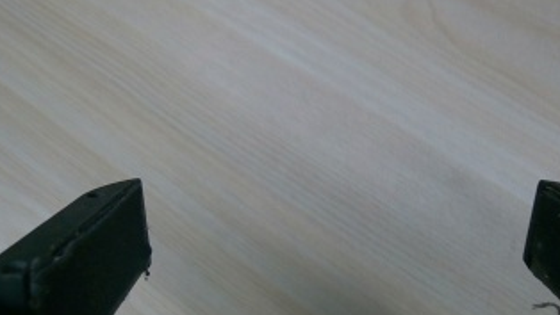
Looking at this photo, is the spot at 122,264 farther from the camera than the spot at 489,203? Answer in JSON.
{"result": false}

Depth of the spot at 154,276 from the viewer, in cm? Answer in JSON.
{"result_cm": 14.5}

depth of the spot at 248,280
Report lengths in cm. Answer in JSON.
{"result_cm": 14.2}

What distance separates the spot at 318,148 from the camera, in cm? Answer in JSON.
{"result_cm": 15.8}

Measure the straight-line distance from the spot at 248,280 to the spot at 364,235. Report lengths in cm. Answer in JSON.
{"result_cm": 4.6}

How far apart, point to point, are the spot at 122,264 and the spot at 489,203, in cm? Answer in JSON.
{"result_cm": 13.1}

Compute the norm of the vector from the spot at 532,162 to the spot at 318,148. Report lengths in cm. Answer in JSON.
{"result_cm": 8.6}

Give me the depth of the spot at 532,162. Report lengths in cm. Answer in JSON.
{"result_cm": 14.9}

